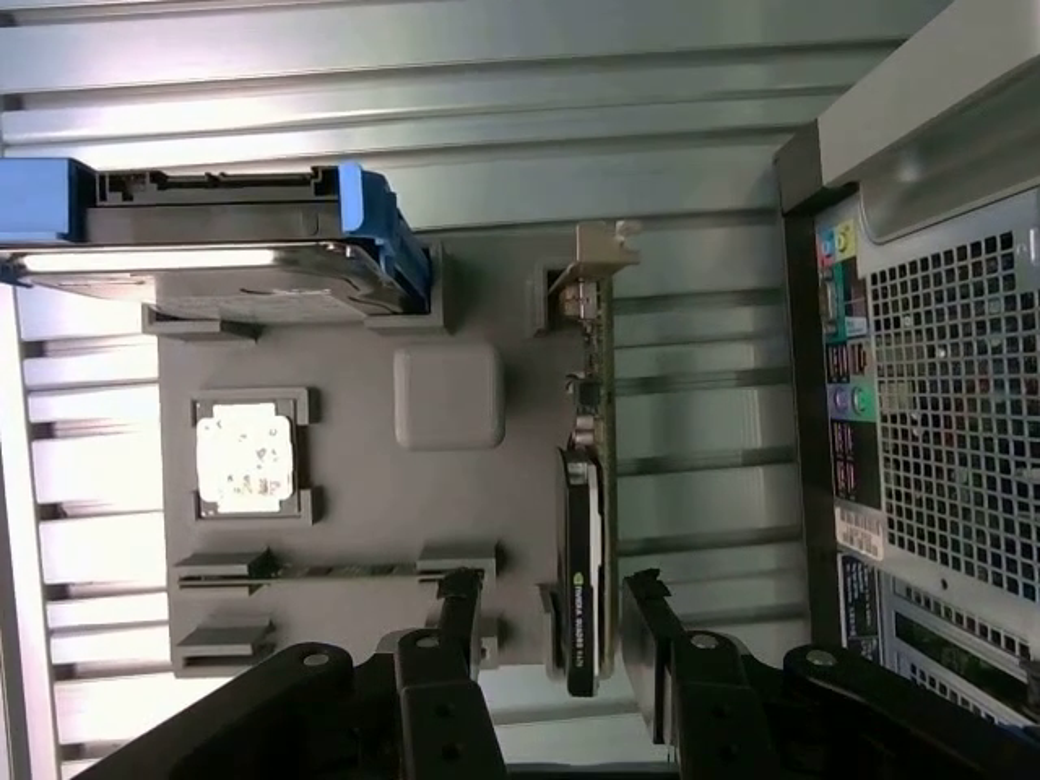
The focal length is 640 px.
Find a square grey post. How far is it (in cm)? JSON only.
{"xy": [447, 397], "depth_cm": 16.7}
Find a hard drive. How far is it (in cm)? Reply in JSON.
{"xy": [210, 268], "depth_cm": 16.5}
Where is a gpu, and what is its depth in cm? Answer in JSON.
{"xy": [582, 545], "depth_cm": 23.3}
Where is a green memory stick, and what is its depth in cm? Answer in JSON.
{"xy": [342, 569], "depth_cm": 29.9}
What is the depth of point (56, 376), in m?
0.312
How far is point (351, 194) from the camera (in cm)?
14.7
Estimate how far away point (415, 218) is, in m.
0.312
